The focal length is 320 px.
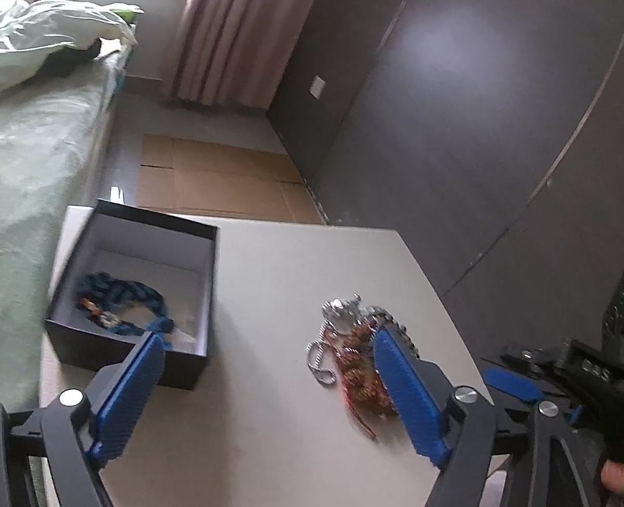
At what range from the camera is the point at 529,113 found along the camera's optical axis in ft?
1.837

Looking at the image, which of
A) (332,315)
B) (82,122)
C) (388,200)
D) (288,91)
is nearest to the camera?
(332,315)

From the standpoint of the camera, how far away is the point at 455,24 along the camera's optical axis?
26.96 inches

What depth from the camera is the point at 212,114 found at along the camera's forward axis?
59.59 inches

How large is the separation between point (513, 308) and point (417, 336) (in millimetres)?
429

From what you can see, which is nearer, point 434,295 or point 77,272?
point 77,272

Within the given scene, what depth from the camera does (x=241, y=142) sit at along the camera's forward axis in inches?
55.67

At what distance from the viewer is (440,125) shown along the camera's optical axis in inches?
31.00

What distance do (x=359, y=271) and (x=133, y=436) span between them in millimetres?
301

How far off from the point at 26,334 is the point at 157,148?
1.150 meters

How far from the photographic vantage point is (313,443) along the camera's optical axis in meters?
0.217

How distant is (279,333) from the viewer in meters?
0.277

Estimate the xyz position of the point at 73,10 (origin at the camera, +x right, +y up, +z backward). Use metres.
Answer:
(-0.494, 0.533, -0.387)

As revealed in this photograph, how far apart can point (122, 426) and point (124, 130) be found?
1.392 m

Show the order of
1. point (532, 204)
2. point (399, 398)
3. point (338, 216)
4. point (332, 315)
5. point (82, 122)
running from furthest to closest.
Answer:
point (338, 216) → point (532, 204) → point (82, 122) → point (332, 315) → point (399, 398)

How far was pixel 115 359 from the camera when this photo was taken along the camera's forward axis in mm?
162

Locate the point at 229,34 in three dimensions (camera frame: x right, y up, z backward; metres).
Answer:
(-0.351, 1.023, -1.201)

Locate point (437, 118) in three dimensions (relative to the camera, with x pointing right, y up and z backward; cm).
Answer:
(36.4, 37.1, -79.3)

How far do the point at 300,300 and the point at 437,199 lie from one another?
63.7cm

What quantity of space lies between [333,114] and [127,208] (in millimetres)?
1144

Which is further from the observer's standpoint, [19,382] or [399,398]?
[19,382]

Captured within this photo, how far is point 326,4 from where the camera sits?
120.5 cm

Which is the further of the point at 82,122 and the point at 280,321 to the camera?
the point at 82,122
